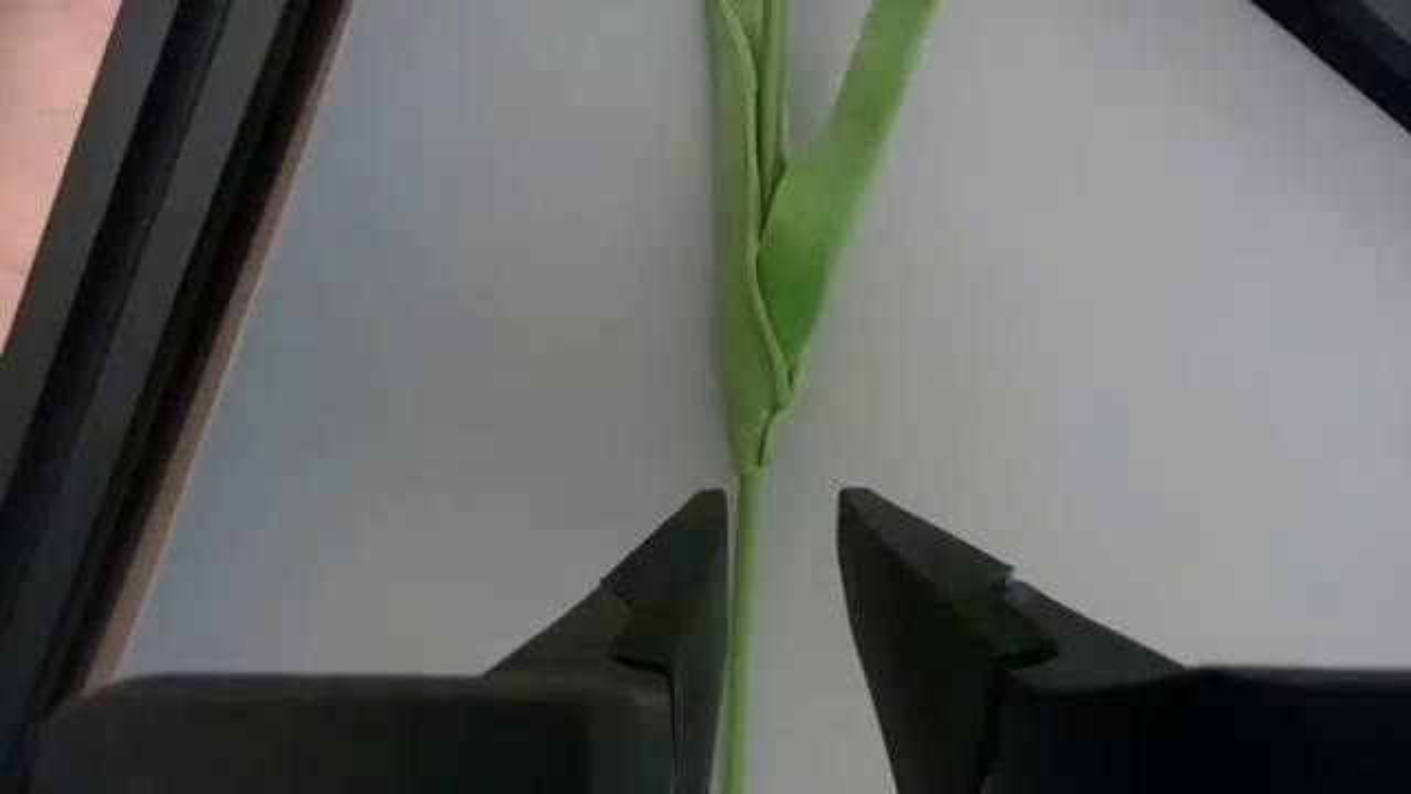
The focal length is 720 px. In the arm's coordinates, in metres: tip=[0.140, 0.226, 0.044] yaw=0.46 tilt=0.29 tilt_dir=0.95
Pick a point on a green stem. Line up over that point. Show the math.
Green stem: pixel (746, 495)
Going straight down, the gripper lands at: (704, 448)
Gap right in the image ≈ 0.008 m
Gap up in the image ≈ -0.011 m
Image right, in the arm's axes = (cos(yaw), sin(yaw)) = (cos(0.46), sin(0.46)) = (0.896, 0.444)
Image up, in the arm's axes = (-sin(yaw), cos(yaw)) = (-0.444, 0.896)
Move = gap right × image right + gap up × image up = 0.008 × (0.896, 0.444) + (-0.011) × (-0.444, 0.896) = (0.012, -0.006) m
Goal = tip + move = (0.140, 0.226) + (0.012, -0.006) = (0.152, 0.220) m
Length of the move = √(0.012² + (-0.006)²) = 0.013 m
Lined up already (within 0.02 m)? 0.013 < 0.02, so yes
